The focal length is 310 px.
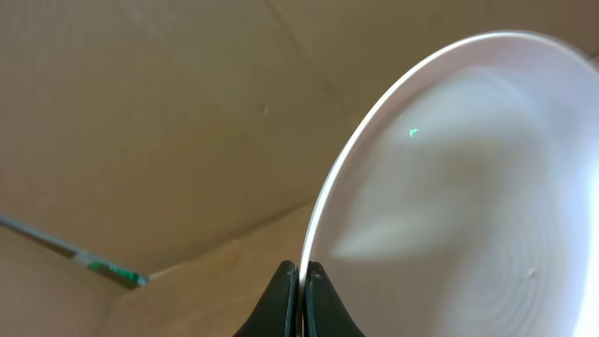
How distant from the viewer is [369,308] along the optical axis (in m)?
0.111

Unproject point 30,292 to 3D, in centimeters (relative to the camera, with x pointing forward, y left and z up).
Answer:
(71.5, 64.4, -29.2)

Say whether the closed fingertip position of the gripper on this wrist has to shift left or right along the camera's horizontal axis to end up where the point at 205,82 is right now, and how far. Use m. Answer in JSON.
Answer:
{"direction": "left", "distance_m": 0.141}

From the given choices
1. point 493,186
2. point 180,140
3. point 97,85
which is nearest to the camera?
point 493,186

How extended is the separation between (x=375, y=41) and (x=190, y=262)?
2.100 ft

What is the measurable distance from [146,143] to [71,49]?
0.561 ft

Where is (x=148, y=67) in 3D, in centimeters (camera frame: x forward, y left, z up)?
(43.0, 21.8, 14.5)

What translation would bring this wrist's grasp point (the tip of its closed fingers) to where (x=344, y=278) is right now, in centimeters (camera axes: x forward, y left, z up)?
(0.9, -1.6, -0.4)

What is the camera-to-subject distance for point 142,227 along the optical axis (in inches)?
26.82

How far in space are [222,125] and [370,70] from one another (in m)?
0.249

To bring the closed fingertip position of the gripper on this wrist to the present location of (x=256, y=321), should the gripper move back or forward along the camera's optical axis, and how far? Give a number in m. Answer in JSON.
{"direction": "back", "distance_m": 0.035}

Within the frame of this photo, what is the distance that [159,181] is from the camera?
22.91 inches

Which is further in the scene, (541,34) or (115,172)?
(115,172)

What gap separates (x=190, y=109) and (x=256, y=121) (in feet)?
0.346

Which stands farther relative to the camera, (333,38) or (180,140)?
(180,140)

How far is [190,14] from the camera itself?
386 millimetres

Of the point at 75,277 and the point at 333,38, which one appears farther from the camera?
the point at 75,277

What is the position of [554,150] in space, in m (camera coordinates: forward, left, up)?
(0.137, -0.115, 0.009)

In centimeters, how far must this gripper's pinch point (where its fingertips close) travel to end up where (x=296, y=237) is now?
49.3

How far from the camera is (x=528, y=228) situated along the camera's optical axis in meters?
0.141

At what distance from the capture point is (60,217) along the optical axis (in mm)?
651

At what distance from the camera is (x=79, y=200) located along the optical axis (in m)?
0.617

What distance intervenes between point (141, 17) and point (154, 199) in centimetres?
36.0

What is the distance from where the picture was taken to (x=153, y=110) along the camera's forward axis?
478 mm

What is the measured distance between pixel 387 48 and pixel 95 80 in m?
0.425

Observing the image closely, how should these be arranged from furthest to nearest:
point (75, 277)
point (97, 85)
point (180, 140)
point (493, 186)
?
point (75, 277), point (180, 140), point (97, 85), point (493, 186)

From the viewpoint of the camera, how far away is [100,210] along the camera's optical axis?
63.6 cm
